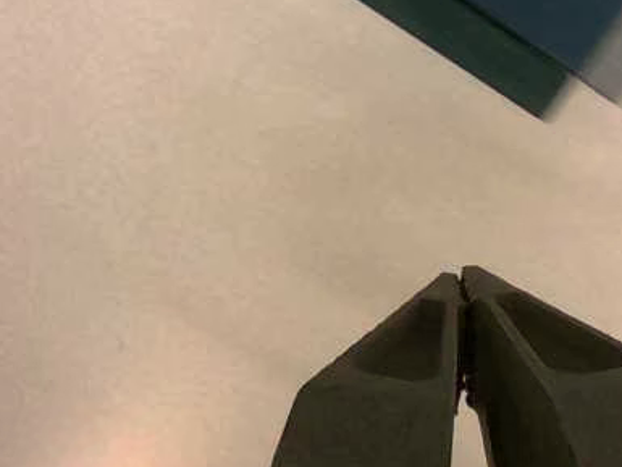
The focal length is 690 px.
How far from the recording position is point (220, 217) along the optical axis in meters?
0.24

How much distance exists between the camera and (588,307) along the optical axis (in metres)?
0.23

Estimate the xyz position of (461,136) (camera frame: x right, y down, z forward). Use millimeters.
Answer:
(49, -31, 216)

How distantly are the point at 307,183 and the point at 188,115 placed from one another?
0.147 ft

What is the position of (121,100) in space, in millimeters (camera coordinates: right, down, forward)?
(-61, -44, 234)

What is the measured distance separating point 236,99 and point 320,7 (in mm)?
41

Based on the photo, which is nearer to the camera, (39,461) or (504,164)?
(504,164)

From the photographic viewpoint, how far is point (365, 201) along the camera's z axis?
0.23 m

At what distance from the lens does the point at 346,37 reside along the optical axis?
0.21 metres

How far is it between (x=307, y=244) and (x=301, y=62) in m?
0.06

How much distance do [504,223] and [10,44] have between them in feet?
0.56

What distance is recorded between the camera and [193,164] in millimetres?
237

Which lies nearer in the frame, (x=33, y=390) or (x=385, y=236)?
(x=385, y=236)

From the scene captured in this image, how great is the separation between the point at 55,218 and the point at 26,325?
0.143 feet

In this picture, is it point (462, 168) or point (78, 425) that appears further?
point (78, 425)

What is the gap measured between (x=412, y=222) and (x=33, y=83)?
133 mm

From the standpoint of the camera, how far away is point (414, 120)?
21.8 cm

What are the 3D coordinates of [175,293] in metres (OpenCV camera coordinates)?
(-0.046, 0.020, 0.253)

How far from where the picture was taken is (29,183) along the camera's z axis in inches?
9.85

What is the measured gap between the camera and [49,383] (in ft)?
0.90

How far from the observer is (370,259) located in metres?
0.24
